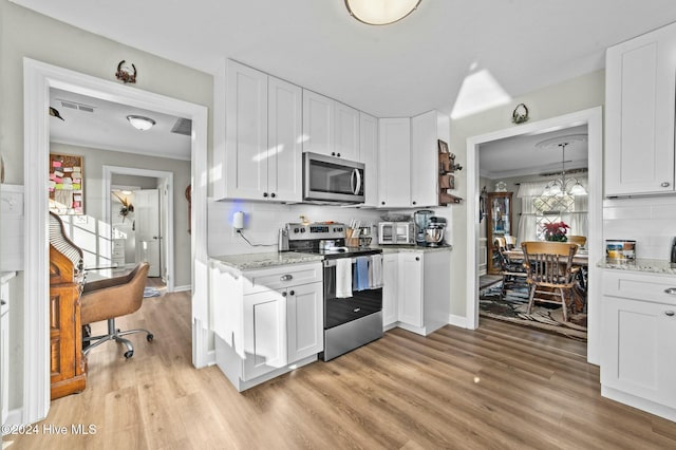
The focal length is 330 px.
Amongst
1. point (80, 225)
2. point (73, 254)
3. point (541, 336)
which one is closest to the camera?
point (73, 254)

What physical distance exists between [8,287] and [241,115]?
1894 mm

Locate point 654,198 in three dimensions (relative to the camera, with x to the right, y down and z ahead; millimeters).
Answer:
(2435, -207, 2512)

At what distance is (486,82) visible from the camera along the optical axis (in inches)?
118

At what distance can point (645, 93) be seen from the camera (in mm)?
2309

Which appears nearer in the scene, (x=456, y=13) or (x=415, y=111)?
(x=456, y=13)

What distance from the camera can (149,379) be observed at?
254 cm

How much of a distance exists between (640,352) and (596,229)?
1.03m

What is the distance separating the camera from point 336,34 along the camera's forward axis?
232cm

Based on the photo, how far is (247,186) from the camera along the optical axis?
2.72 m

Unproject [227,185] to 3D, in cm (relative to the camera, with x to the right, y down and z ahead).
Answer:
(-88, -32, 261)

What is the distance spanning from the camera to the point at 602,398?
227cm

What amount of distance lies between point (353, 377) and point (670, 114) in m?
2.91

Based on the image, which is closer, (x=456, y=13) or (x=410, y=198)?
(x=456, y=13)

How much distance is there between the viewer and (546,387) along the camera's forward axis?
242cm

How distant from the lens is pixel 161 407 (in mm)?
2203

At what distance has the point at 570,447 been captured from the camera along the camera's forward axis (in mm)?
1843

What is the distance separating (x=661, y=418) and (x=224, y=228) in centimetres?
338

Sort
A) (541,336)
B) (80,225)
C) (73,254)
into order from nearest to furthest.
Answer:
(73,254)
(541,336)
(80,225)

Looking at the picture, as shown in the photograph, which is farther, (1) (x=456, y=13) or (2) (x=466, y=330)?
(2) (x=466, y=330)

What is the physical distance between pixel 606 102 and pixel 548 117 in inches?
23.3

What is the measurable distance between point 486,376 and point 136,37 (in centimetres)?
363

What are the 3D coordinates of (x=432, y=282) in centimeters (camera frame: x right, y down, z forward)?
(101, 62, 350)
